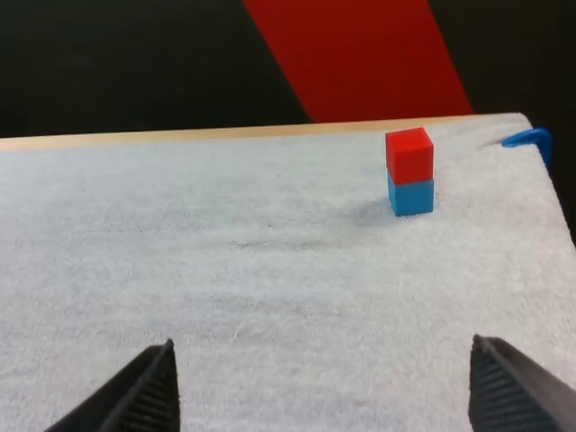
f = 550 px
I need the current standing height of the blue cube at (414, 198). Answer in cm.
3.6 cm.
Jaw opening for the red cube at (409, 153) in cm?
4.7 cm.
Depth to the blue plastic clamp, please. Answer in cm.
64.6 cm.
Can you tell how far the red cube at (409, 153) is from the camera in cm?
52.5 cm.
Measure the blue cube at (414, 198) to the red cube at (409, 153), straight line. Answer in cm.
5.4 cm.
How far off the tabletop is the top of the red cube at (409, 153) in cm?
7.8 cm.
